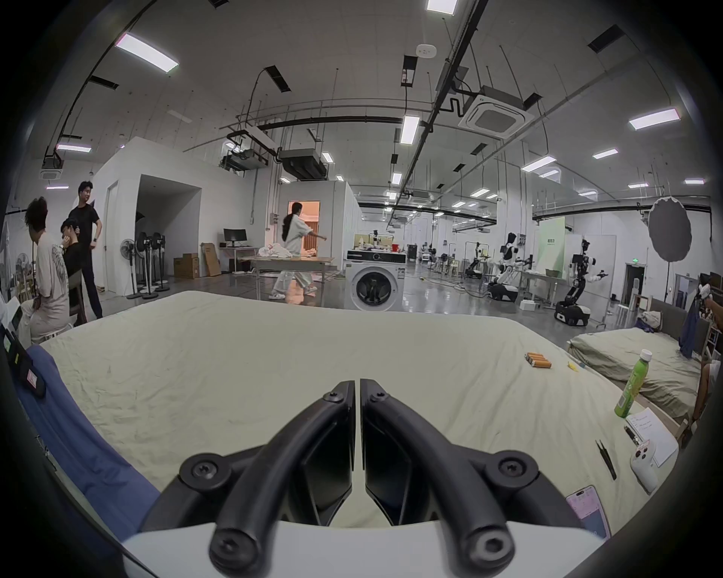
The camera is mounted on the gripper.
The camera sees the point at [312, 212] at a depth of 7.03 metres.
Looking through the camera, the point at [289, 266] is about 2.09 metres away.
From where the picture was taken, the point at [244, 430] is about 0.28 metres away.
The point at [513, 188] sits 5.41 metres from the camera.
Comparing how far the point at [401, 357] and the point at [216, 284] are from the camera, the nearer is the point at [401, 357].
